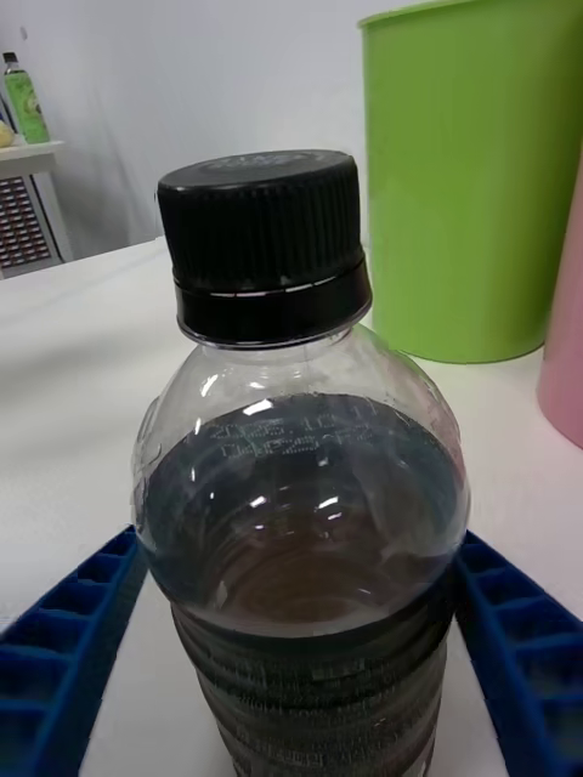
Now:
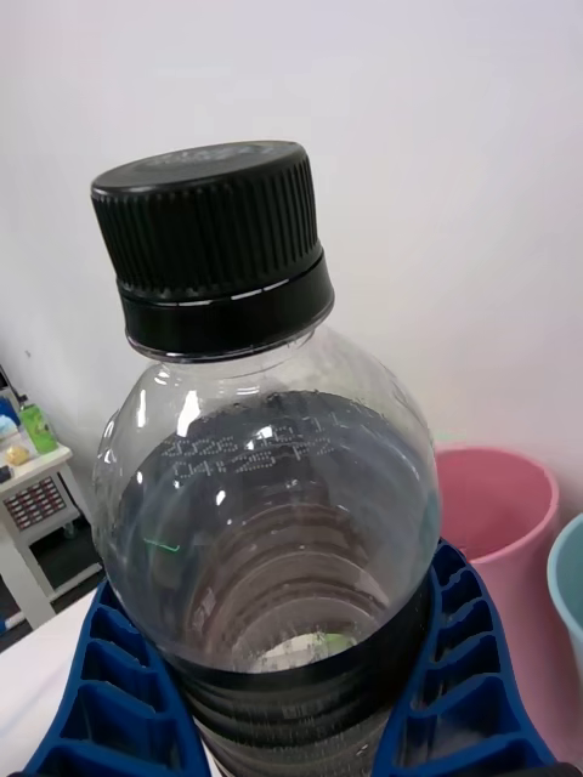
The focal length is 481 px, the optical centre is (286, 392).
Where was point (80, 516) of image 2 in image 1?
hidden
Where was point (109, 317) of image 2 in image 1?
out of view
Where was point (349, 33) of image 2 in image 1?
out of view
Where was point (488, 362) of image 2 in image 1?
out of view
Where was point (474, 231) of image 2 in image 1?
out of view
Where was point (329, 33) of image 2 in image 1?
out of view
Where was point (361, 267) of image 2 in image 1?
out of view
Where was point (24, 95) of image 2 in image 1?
out of view
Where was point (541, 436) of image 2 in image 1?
out of view
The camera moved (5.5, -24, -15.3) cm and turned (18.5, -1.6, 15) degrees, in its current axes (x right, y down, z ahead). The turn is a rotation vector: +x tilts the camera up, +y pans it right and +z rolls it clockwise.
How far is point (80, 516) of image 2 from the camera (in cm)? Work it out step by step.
Match in image 1: hidden, so can't triangulate
Depth by eye ≈ 304.5 cm
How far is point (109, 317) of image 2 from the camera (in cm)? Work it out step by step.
Match in image 1: out of view, so can't triangulate
Depth by eye ≈ 108.8 cm
